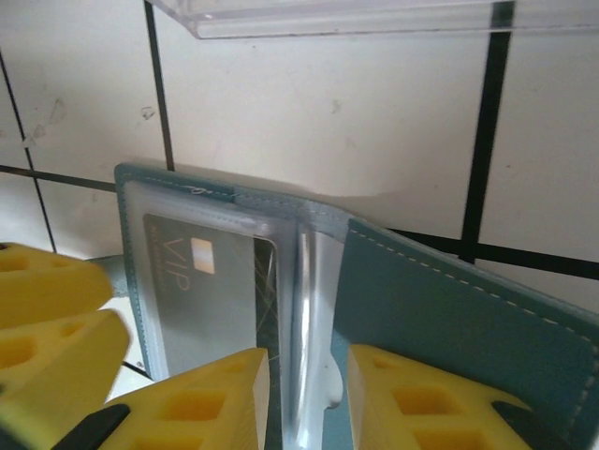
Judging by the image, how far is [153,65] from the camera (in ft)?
0.396

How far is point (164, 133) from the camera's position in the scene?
0.128 meters

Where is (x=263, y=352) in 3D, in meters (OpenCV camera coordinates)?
(-0.008, 0.029, 0.085)

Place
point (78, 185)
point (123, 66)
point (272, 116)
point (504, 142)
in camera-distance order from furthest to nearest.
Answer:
point (78, 185) → point (123, 66) → point (272, 116) → point (504, 142)

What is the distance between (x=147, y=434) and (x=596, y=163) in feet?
0.310

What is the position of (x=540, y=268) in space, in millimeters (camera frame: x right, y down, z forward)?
(54, 9, 82)

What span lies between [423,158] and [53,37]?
5.78 inches

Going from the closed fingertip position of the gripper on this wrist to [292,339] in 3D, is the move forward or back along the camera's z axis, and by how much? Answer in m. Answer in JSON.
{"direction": "forward", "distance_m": 0.017}

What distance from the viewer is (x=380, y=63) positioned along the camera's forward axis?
0.281 feet

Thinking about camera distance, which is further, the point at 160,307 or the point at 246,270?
the point at 160,307

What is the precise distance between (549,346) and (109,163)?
0.508 feet

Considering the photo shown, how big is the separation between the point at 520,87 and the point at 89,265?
0.457 feet

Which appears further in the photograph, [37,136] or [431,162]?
[37,136]

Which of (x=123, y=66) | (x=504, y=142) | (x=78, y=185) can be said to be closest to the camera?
(x=504, y=142)

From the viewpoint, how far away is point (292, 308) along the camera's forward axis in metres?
0.107

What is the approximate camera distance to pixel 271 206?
0.357 feet

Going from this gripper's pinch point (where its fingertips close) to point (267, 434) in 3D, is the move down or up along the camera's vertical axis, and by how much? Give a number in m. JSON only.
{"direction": "down", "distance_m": 0.033}

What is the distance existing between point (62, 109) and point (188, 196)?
3.22 inches

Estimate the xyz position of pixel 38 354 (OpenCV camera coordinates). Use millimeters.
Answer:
(-67, 32, 94)

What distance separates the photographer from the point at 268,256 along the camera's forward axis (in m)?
0.101

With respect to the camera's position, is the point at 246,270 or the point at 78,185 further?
the point at 78,185

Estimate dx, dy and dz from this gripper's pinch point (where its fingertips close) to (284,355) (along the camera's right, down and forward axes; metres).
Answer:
(-0.006, 0.003, 0.017)

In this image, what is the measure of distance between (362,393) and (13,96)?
197 mm

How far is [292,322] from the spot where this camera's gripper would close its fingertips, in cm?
1.8

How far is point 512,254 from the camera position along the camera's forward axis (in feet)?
0.277

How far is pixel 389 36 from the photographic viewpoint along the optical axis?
0.083 metres

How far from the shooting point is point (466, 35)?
2.97 inches
